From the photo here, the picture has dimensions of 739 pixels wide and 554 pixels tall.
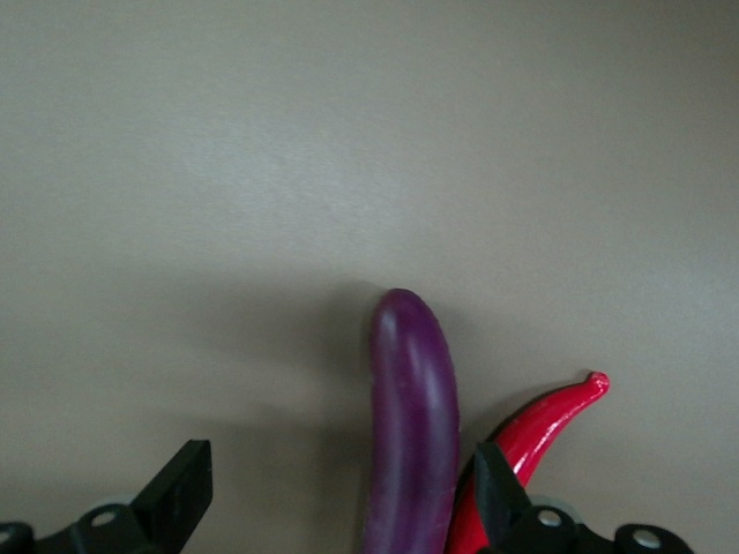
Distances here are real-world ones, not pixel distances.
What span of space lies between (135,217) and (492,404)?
198 mm

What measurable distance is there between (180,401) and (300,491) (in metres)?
0.075

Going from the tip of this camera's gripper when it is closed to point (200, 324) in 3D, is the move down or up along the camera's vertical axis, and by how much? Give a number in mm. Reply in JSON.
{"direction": "up", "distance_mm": 42}

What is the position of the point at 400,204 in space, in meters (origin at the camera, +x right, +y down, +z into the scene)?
(0.013, -0.038, 0.219)

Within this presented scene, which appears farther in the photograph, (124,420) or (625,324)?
(625,324)

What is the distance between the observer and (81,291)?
0.206 meters

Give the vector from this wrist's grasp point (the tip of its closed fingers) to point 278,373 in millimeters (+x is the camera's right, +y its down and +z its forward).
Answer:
(-36, -18, 54)

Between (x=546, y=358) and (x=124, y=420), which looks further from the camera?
(x=546, y=358)

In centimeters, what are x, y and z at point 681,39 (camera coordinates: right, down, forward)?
(15.8, -12.4, 22.8)

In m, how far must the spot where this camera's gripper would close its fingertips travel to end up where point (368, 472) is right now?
0.073

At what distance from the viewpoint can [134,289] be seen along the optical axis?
0.683 ft

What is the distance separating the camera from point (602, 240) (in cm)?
23.1

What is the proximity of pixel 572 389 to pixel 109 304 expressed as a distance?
9.18 inches

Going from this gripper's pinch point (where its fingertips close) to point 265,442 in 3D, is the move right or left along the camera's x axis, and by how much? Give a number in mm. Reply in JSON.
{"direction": "left", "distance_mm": 43}

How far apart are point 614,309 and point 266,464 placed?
19.7cm

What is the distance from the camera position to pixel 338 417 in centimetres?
22.4

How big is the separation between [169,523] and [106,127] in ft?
0.566

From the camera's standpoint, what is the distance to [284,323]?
21.7cm

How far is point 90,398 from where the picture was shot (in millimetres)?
209

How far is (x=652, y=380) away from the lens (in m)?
0.241

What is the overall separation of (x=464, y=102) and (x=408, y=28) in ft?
0.145

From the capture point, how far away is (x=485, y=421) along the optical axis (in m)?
0.233

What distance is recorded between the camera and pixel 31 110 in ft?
0.652

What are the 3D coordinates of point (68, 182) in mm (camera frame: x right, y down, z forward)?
(-139, -45, 202)

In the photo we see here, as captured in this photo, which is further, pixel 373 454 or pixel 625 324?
pixel 625 324
